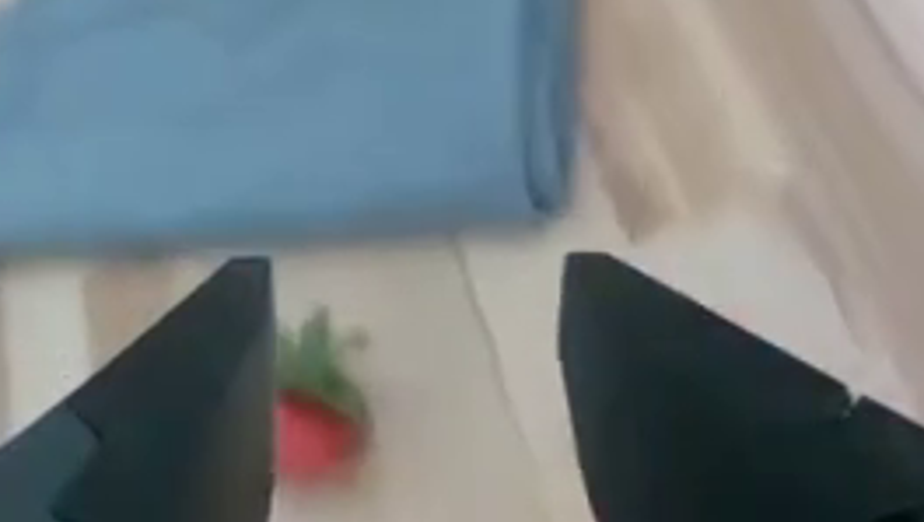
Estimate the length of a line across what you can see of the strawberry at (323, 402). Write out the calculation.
Actual span ≈ 4.5 cm
Endpoints: (323, 310), (323, 481)
Span in pixels = 481 - 310 = 171 px
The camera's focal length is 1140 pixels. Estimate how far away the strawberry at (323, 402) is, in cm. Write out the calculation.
Depth = focal length * actual span / span in pixels = 1140 * 4.5 / 171 = 30.0 cm
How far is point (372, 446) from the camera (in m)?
0.310
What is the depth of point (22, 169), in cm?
41.0
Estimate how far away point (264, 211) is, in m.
0.344
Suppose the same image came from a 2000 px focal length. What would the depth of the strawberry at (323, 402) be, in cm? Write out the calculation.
Depth = focal length * actual span / span in pixels = 2000 * 4.5 / 171 = 52.6 cm
